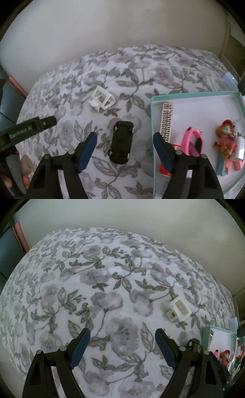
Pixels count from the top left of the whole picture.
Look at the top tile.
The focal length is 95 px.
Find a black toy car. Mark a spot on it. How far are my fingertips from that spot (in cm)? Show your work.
Where the fingertips would meet: pixel (125, 133), depth ≈ 12.9 cm
Black toy car: pixel (121, 142), depth ≈ 14.4 cm
Forward = object depth − fingertip depth = 14.4 − 12.9 = 1.5 cm
Right of the fingertips ≈ -0.5 cm
Down from the fingertips ≈ 1.9 cm
Straight-line distance = √(forward² + right² + down²) = √(1.5² + (-0.5)² + 1.9²) = 2.5 cm
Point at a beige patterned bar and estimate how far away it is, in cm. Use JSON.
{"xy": [166, 120], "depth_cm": 15.0}
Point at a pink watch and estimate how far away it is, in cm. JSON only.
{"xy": [191, 140], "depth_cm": 13.4}
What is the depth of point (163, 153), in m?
0.07
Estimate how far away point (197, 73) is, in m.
0.20
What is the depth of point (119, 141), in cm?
14.5
